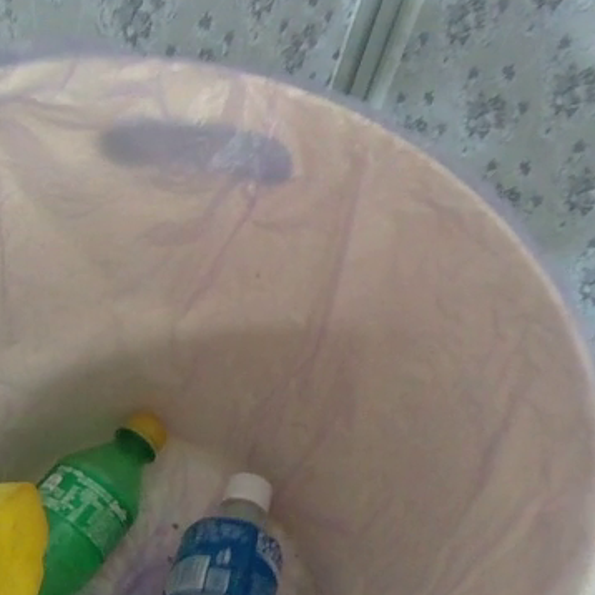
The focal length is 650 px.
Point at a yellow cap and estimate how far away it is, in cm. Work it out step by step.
Location: (145, 424)
Edge pixels: (131, 414), (165, 441)
Size in the image = √((165 − 131)² + (441 − 414)²) = 43 px
Actual size ≈ 3.0 cm
Distance = focal length × actual size ÷ size in the image = 650 × 3.0 ÷ 43 = 45.3 cm
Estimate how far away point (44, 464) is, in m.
0.40
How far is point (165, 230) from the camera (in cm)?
32.8
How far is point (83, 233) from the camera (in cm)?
31.4
